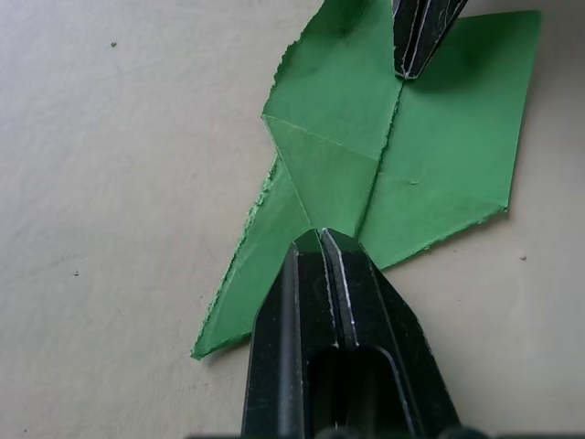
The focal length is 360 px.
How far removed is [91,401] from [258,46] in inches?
4.95

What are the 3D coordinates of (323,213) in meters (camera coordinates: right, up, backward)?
(0.009, 0.001, -0.107)

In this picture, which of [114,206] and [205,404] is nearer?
[205,404]

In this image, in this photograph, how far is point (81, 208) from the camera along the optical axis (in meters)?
0.109

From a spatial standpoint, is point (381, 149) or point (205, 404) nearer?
point (205, 404)

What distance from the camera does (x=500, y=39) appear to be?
0.434 ft

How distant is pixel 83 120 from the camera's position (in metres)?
0.122

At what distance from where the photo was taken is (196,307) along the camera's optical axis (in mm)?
98

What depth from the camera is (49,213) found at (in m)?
0.108

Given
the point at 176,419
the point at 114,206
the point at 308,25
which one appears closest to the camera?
the point at 176,419

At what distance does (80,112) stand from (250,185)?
2.63 inches

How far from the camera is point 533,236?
0.106 metres

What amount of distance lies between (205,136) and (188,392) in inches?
3.02

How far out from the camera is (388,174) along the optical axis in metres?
0.113

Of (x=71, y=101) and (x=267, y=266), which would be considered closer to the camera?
(x=267, y=266)

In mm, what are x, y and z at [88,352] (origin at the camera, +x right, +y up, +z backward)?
(-54, -35, -93)

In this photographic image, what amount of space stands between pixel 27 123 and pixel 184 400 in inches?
4.14

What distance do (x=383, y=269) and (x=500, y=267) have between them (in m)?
0.034

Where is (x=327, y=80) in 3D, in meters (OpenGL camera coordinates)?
(0.012, 0.048, -0.127)

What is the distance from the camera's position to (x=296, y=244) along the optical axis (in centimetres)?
8.8

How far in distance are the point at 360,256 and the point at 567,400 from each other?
6.5cm

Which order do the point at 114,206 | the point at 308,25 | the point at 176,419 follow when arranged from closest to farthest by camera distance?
the point at 176,419 < the point at 114,206 < the point at 308,25

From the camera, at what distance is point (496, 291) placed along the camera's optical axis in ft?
0.326
